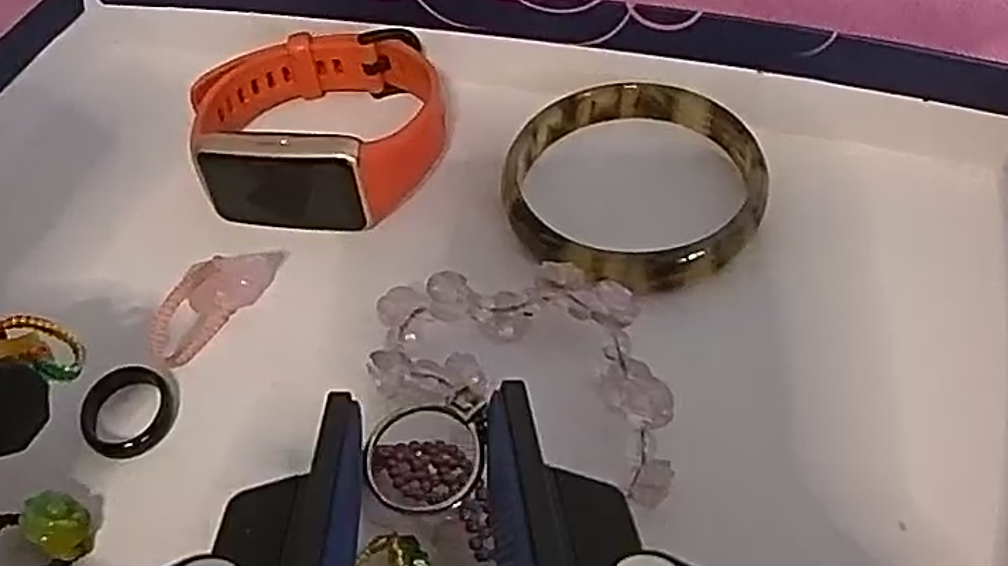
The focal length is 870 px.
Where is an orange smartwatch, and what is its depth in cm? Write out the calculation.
Pixel: (276, 179)
Edges: (192, 136), (446, 127)
Size in pixels = sqrt((446 - 192)**2 + (136 - 127)**2) = 254 px
Real size ~ 6.1 cm
Depth = focal length * real size / size in pixels = 870 * 6.1 / 254 = 20.9 cm
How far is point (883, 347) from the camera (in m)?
0.16
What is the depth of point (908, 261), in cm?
16.9
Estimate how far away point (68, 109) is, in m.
0.27
